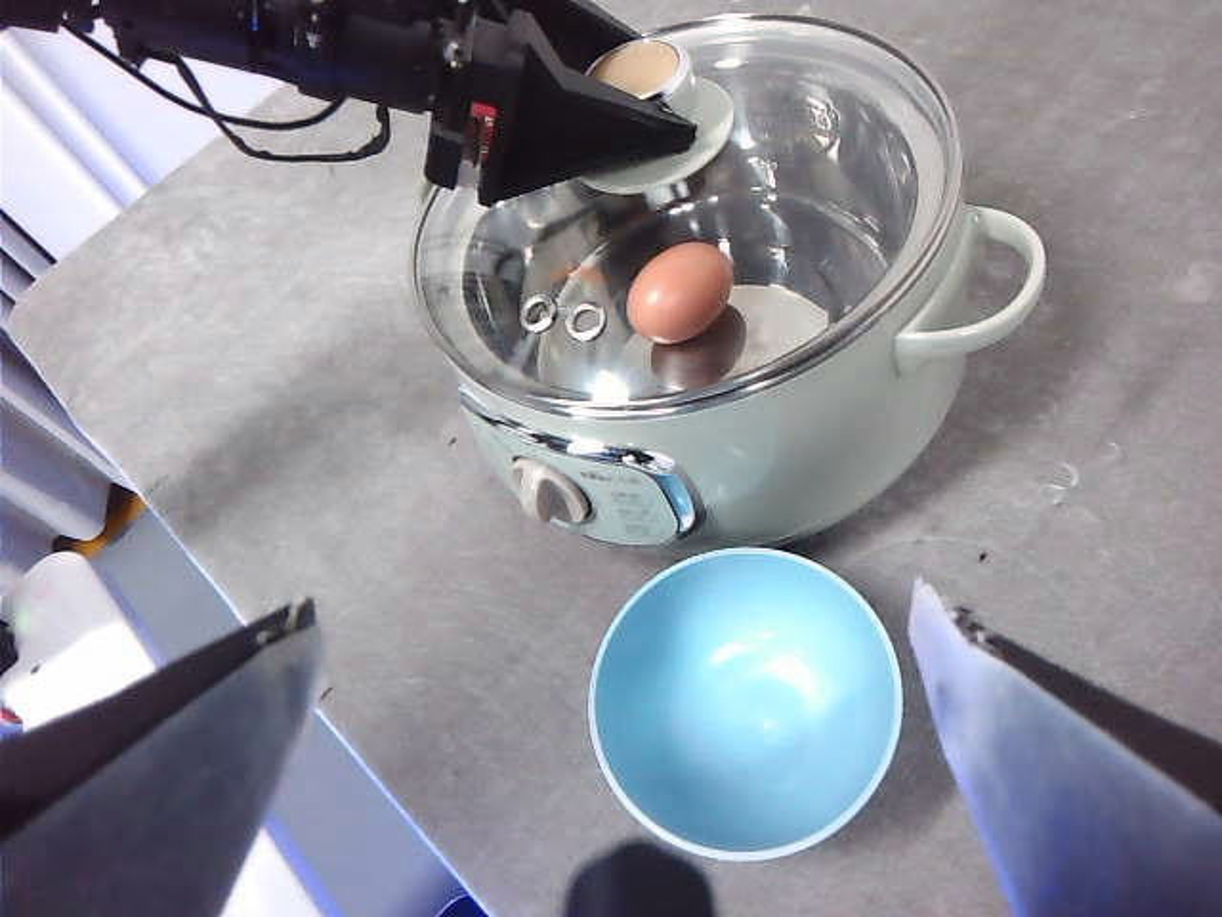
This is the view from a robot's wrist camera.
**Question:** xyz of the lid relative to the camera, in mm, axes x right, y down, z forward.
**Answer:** (99, -129, 422)

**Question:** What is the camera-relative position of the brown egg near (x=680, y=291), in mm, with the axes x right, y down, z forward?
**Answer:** (26, -79, 413)

